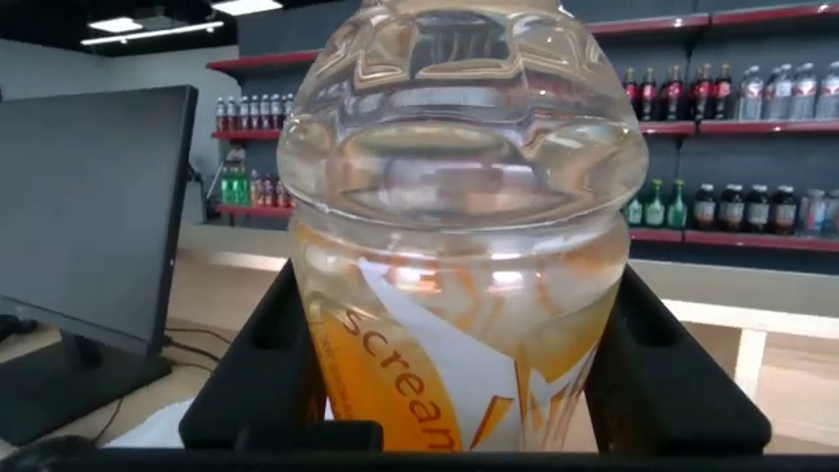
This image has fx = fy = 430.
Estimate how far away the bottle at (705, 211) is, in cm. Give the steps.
True size ≈ 17.7 cm
Opposite edges: (705, 184), (705, 230)
Apparent size = 230 − 184 = 46 px
Distance from the camera = focal length × true size / apparent size = 430 × 17.7 / 46 = 165.5 cm
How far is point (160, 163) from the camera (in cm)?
42.9
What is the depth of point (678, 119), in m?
1.622
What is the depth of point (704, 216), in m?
1.642
